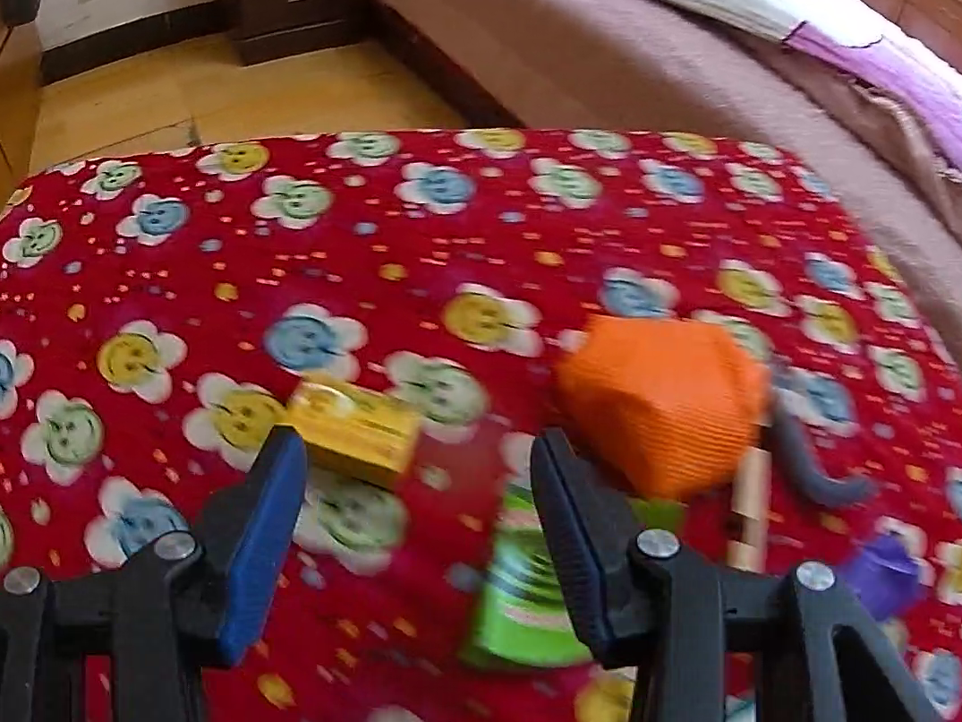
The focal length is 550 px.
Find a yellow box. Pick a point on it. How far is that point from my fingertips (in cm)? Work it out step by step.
Where the fingertips would meet: at (424, 442), depth ≈ 13.1 cm
Yellow box: at (353, 425), depth ≈ 17.4 cm
Ahead = object depth - fingertip depth = 17.4 - 13.1 = 4.3 cm
Right of the fingertips ≈ -2.3 cm
Down from the fingertips ≈ 0.6 cm
Total distance = sqrt(ahead^2 + right^2 + down^2) = sqrt(4.3^2 + (-2.3)^2 + 0.6^2) = 4.9 cm
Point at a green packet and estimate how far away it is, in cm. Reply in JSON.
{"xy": [522, 594], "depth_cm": 14.4}
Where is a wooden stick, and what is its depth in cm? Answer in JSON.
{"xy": [750, 513], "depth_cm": 16.4}
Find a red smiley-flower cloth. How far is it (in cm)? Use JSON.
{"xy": [146, 280], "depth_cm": 23.0}
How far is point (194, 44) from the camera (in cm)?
160.1
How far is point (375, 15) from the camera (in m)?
1.525
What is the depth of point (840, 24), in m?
0.994
